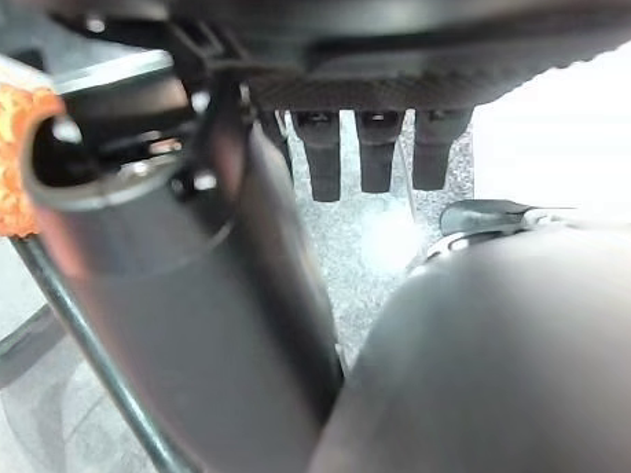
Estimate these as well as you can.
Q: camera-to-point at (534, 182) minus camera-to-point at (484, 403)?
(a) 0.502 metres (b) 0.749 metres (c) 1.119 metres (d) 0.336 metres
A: (a)
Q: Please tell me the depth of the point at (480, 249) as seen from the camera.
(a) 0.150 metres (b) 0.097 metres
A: (a)
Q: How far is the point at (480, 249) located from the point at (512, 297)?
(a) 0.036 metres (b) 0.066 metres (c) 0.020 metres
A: (a)
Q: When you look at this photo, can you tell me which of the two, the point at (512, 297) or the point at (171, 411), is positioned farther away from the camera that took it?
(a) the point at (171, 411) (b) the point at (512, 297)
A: (b)
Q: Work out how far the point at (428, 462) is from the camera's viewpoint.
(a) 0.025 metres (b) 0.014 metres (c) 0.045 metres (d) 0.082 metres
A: (d)
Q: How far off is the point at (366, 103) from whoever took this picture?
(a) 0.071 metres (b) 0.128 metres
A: (a)
